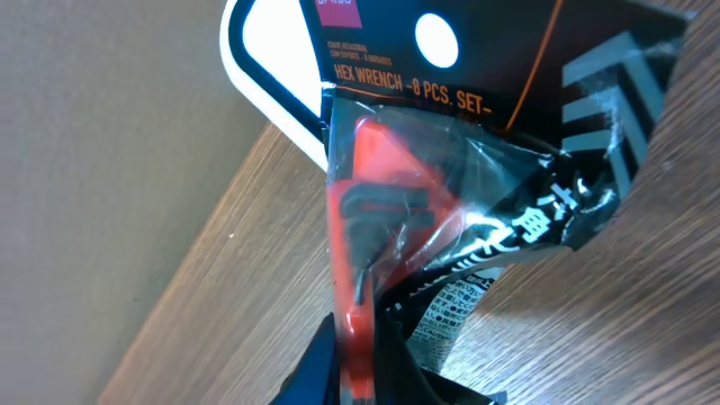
What distance is point (255, 59) from the camera at? No need to be exact.
approximately 13 cm
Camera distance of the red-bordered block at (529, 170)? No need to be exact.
not in this picture
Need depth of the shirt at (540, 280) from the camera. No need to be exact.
not visible
Where in the image can you see the hex wrench packet?
(450, 169)
